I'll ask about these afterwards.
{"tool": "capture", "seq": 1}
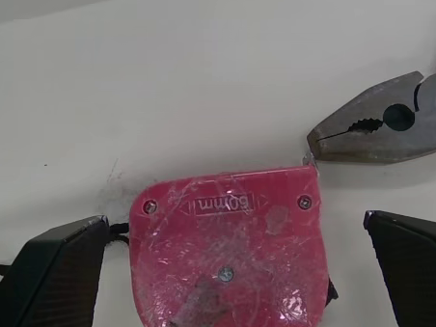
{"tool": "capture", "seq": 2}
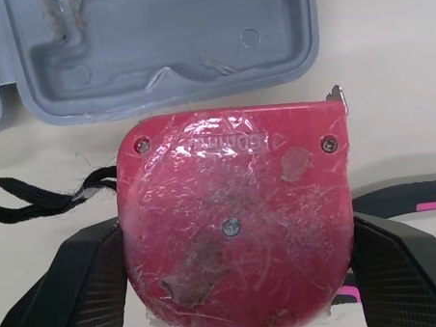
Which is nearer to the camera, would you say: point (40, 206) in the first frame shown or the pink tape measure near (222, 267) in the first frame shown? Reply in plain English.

That would be the pink tape measure near (222, 267) in the first frame shown.

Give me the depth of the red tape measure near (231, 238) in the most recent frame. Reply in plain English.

It's 8.9 cm away.

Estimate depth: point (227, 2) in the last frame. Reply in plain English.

It's 15.9 cm away.

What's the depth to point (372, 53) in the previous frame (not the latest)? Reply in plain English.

Depth: 13.8 cm.

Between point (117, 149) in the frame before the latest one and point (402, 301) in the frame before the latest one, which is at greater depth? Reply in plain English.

Point (117, 149) in the frame before the latest one, it's more distant.

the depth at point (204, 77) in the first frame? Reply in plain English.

Somewhere near 13.6 cm.

